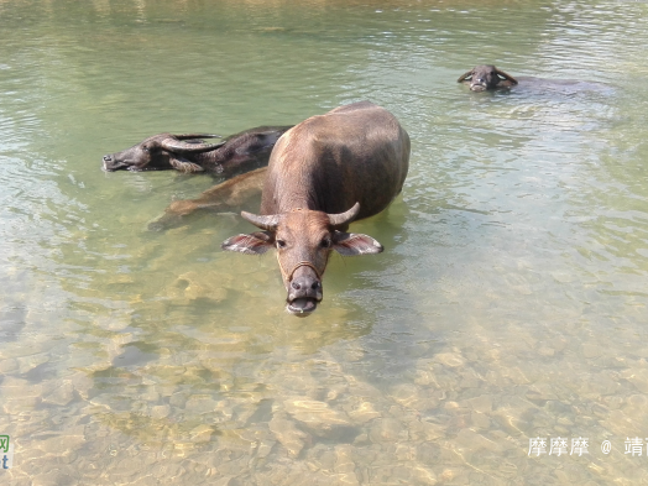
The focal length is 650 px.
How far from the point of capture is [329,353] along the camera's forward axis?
4.49m

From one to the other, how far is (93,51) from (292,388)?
14.1 meters

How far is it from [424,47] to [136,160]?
9.79m

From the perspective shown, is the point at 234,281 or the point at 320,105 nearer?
the point at 234,281

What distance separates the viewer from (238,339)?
15.2 feet

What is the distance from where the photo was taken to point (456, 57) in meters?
14.7

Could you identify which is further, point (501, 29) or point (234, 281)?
point (501, 29)

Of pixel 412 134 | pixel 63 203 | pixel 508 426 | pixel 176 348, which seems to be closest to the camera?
pixel 508 426

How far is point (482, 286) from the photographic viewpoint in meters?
5.34

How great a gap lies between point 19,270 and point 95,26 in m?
16.5

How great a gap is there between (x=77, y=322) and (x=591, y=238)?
457 centimetres

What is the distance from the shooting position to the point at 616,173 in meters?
7.63

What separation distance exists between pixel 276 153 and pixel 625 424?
362 cm

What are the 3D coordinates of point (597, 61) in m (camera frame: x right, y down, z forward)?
(5.89, -3.92, 14.17)

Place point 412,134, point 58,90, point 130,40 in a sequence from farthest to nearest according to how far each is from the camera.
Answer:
point 130,40 → point 58,90 → point 412,134

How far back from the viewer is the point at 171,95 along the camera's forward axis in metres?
11.5

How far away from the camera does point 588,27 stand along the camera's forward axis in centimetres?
1860

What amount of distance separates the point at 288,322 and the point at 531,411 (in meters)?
1.82

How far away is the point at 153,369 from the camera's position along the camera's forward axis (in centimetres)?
426

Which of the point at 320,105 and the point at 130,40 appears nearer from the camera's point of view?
the point at 320,105

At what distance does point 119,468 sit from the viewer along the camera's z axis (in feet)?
11.3

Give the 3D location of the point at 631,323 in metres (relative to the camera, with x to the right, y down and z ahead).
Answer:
(2.22, 0.58, 4.77)

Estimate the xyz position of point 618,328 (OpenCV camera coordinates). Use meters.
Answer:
(2.11, 0.61, 4.71)
